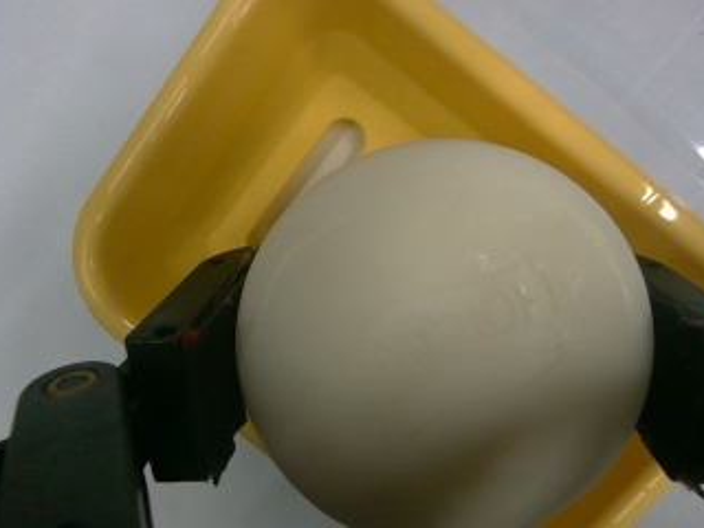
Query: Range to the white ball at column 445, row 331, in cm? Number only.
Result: 6.7
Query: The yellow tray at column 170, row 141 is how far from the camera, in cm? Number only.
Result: 10.2
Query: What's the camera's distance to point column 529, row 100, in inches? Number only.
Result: 3.4
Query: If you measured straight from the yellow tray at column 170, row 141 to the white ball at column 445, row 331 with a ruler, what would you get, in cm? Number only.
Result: 7.1
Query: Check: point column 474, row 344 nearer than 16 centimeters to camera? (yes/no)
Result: Yes.
